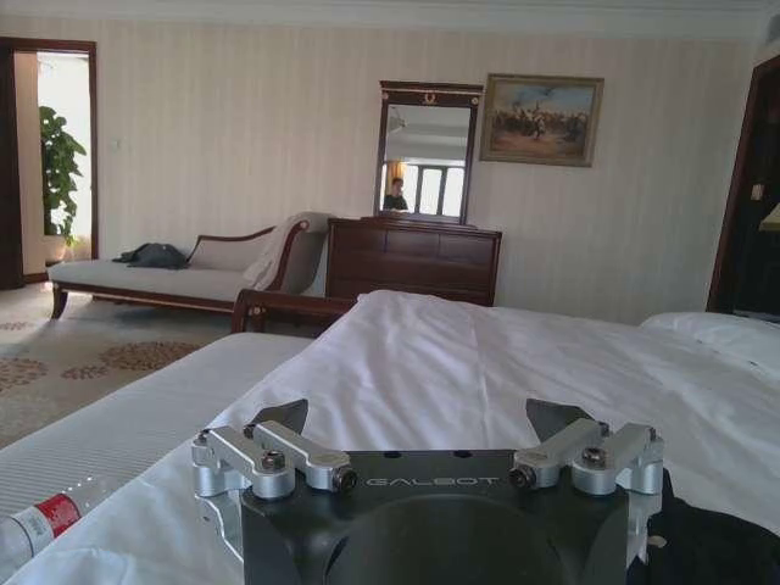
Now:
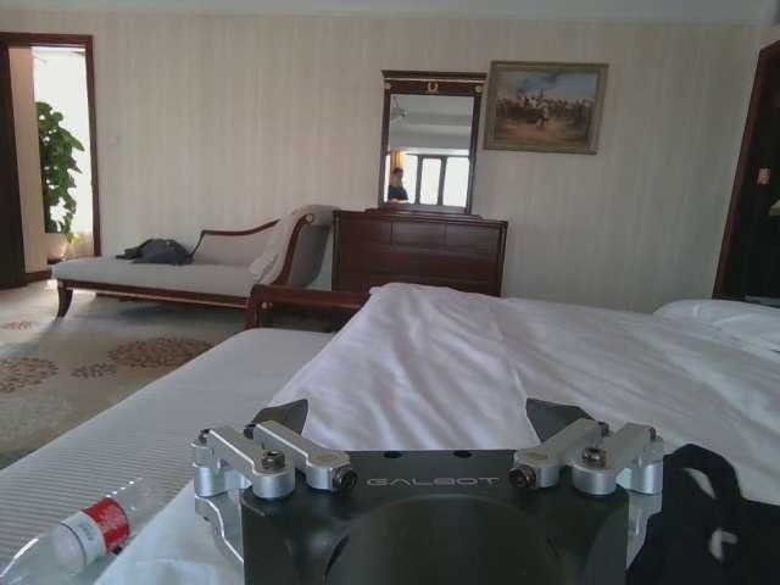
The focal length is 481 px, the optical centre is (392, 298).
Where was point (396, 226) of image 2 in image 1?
[390, 234]
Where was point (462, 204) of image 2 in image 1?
[457, 214]
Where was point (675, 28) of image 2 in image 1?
[670, 45]
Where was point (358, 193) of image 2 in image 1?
[355, 201]
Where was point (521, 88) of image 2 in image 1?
[517, 100]
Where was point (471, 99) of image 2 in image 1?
[467, 110]
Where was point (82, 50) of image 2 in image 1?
[85, 56]
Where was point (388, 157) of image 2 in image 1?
[384, 167]
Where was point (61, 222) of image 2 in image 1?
[61, 225]
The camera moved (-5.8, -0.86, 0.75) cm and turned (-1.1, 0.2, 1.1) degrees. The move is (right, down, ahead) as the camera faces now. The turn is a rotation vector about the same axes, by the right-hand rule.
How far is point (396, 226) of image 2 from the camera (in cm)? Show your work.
Same point in image 1: (390, 234)
Lens distortion: small
With the camera's turn undone = (390, 234) rotated by (1.1, -0.2, -1.1) degrees = (387, 225)
Disparity in x = 387 − 396 = -9 px, too small to triangulate
Depth ≈ 322.8 cm
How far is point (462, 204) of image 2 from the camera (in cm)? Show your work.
Same point in image 1: (457, 214)
Lens distortion: small
With the camera's turn undone = (457, 214) rotated by (1.1, -0.2, -1.1) degrees = (454, 203)
Disparity in x = 454 − 462 = -8 px, too small to triangulate
Depth ≈ 359.2 cm
